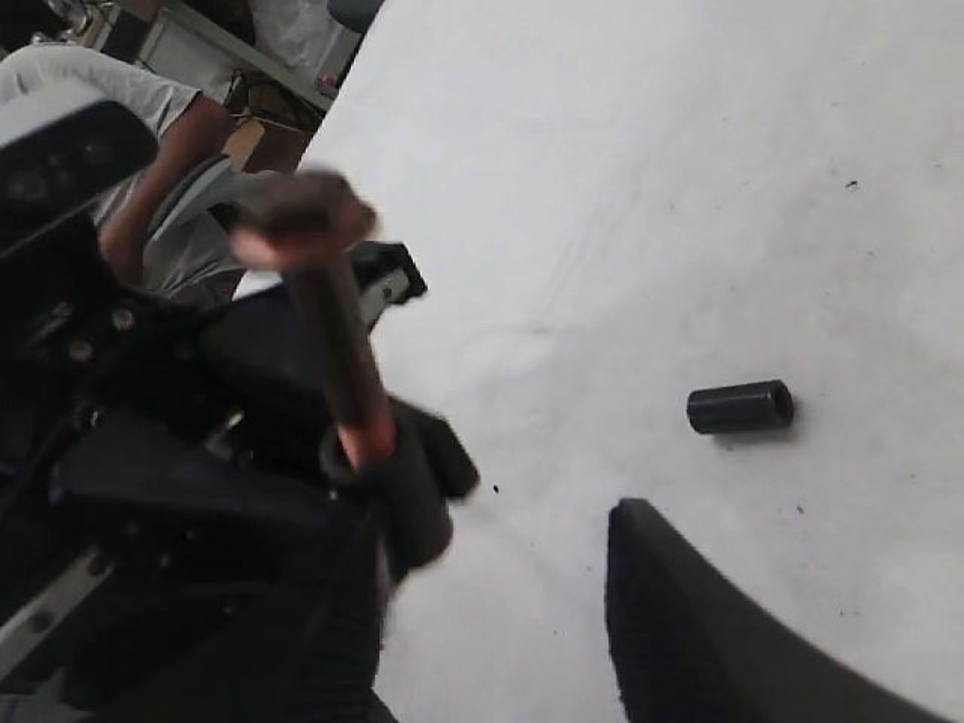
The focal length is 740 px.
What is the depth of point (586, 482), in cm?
32.4
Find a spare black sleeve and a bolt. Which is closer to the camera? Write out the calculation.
Spare black sleeve: at (738, 407), depth ≈ 26.6 cm
Bolt: at (333, 324), depth ≈ 12.0 cm
Compare the depths: 12.0 < 26.6
Closer to the camera: bolt
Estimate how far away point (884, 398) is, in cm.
24.6
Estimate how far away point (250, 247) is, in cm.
12.8
